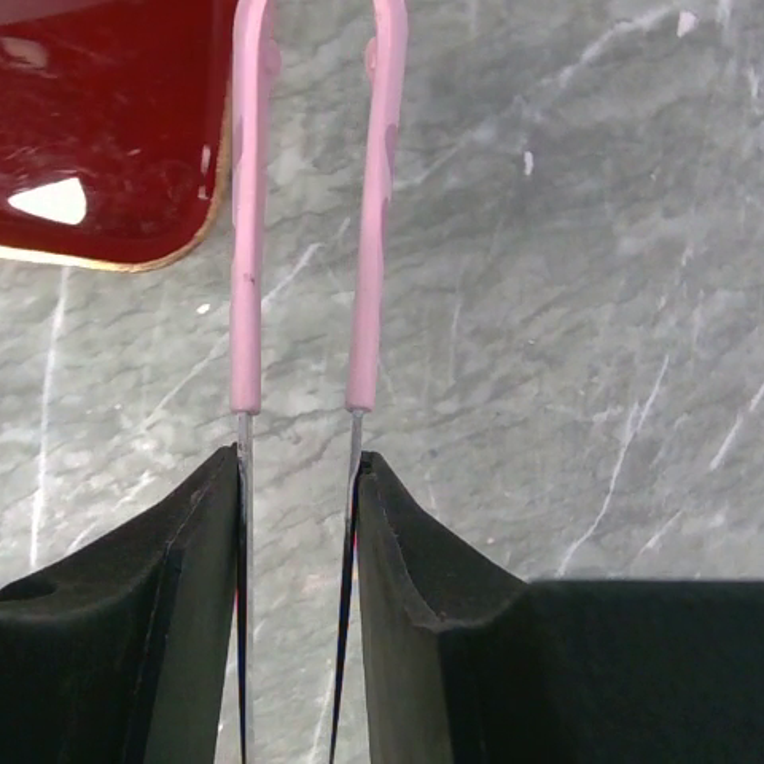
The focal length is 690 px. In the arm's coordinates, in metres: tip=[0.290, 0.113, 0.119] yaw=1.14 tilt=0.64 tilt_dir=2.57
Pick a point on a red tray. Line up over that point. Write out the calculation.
Red tray: pixel (70, 86)
Where the gripper would land: (279, 357)
Offset right in the picture: about -0.067 m
Offset up in the picture: about 0.093 m
Picture right, in the arm's axes = (cos(yaw), sin(yaw)) = (cos(1.14), sin(1.14)) = (0.418, 0.909)
Picture up, in the arm's axes = (-sin(yaw), cos(yaw)) = (-0.909, 0.418)
Move = offset right * picture right + offset up * picture up = -0.067 * (0.418, 0.909) + 0.093 * (-0.909, 0.418) = (-0.113, -0.022) m
Target = tip + move = (0.290, 0.113) + (-0.113, -0.022) = (0.177, 0.091) m
Distance to move = sqrt((-0.113)^2 + (-0.022)^2) = 0.115 m
Lined up before the move (within 0.02 m)? 0.115 >= 0.02, so no
